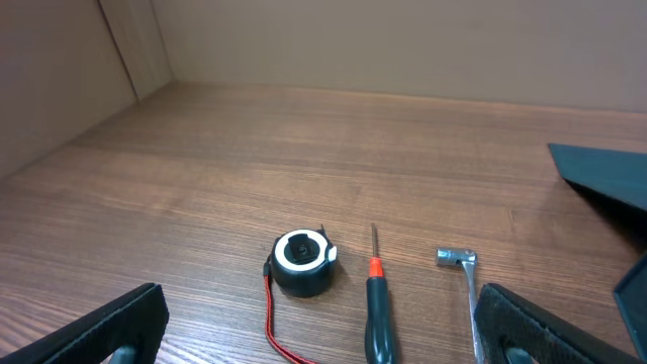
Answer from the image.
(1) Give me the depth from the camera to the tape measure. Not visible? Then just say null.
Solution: 263 millimeters
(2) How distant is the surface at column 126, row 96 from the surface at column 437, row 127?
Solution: 565 millimeters
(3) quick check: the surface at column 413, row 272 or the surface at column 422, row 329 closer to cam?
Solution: The surface at column 422, row 329
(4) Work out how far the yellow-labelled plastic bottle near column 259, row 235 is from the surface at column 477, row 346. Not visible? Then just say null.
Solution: null
